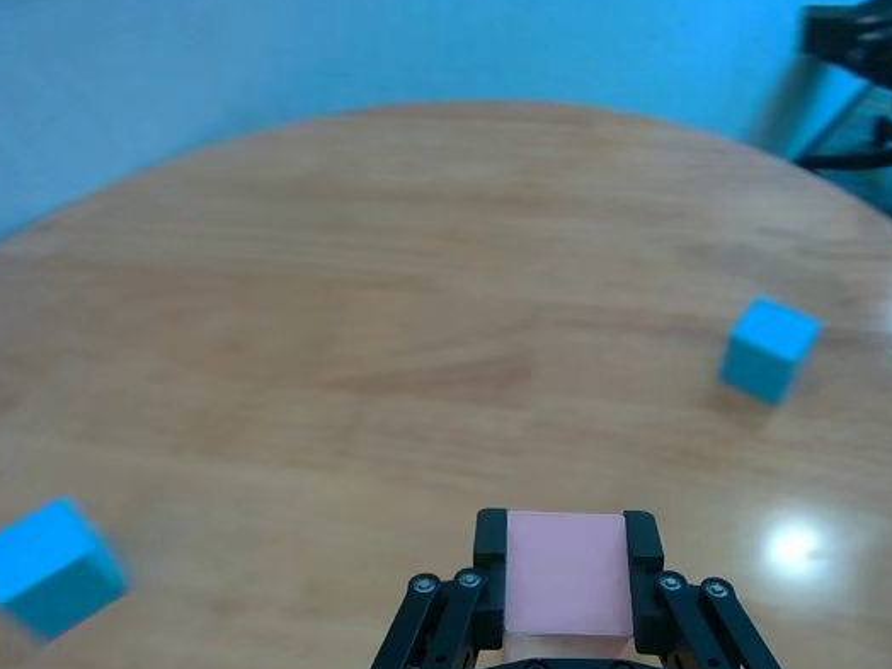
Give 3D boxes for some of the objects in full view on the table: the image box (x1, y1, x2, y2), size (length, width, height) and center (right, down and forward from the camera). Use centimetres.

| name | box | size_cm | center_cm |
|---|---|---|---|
| blue cube | [720, 300, 822, 403] | [3.3, 3.1, 3.0] | [14.4, 0.9, 28.6] |

